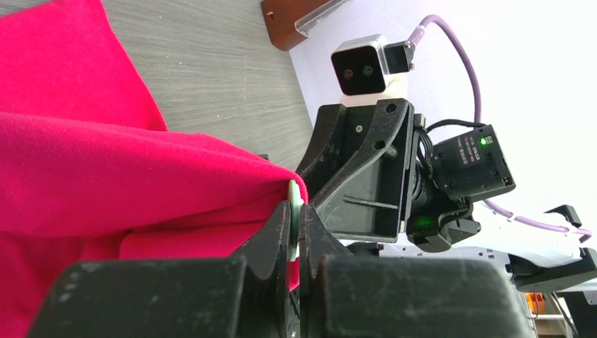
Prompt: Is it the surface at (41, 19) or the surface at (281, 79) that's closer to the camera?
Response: surface at (41, 19)

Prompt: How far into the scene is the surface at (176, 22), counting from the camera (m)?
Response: 0.441

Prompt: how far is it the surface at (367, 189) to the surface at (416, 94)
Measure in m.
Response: 0.607

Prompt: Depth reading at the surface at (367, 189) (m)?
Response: 0.203

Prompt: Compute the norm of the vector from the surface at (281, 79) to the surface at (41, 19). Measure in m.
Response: 0.485

